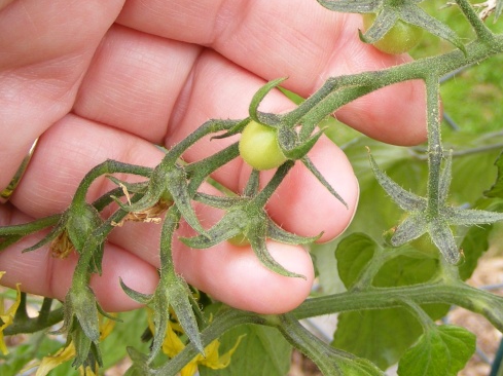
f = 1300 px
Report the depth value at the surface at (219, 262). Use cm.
28cm.
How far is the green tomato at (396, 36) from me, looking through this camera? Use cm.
27cm.
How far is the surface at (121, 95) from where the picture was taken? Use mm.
310mm.
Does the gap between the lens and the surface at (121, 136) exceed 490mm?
Nope.
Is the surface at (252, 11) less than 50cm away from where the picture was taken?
Yep.
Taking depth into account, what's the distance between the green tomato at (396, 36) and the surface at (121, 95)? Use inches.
3in.
